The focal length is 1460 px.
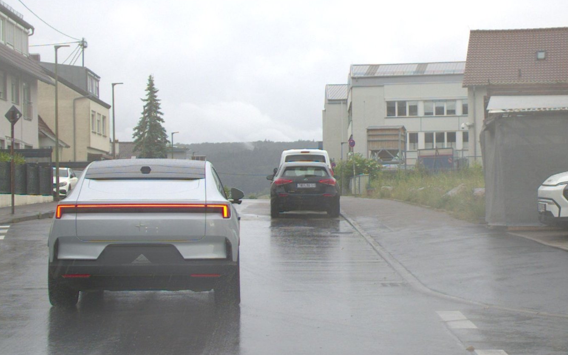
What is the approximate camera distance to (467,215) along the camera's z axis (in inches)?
1218

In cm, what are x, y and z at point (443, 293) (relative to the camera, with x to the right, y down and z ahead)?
(176, 127, 1607)

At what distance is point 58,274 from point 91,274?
33 centimetres

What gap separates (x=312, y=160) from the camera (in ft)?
122

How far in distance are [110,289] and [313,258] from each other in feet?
74.8

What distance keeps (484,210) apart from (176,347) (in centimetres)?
1726

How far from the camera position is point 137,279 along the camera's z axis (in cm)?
1407

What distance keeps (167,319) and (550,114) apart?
1275 cm

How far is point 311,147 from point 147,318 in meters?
29.6

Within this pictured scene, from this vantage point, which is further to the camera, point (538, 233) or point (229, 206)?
point (538, 233)

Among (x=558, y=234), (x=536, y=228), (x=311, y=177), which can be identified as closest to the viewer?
(x=558, y=234)

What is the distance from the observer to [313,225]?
1454 inches

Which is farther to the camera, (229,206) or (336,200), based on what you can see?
(336,200)

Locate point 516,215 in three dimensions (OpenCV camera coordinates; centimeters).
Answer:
(408, 66, 2551)

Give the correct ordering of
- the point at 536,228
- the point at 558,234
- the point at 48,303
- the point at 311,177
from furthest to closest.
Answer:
the point at 311,177 → the point at 536,228 → the point at 558,234 → the point at 48,303

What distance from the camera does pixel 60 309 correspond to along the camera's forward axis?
14.3 m

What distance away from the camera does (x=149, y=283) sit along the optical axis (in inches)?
560

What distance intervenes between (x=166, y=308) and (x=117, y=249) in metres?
0.74

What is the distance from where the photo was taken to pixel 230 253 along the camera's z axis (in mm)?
14330

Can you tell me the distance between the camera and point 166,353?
1400cm

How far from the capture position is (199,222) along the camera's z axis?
46.3 ft

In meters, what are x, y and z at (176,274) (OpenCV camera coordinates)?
(-1.04, 0.93, 14.08)

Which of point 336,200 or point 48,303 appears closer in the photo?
point 48,303
